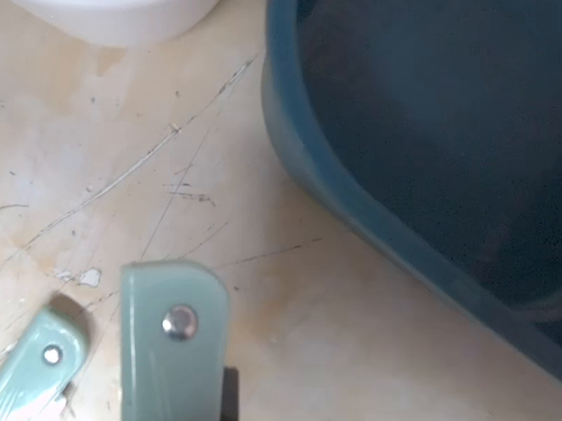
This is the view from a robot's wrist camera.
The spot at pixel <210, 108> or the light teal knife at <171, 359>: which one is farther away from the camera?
The spot at pixel <210, 108> is further.
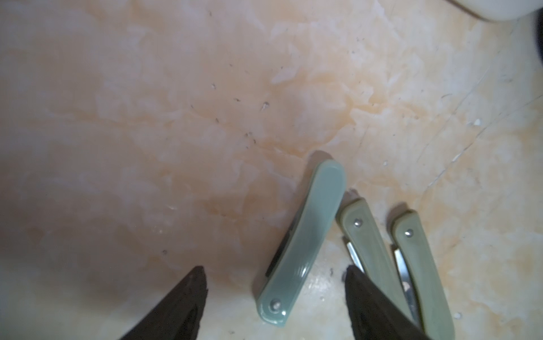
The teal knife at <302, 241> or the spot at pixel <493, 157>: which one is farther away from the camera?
The spot at pixel <493, 157> is further.
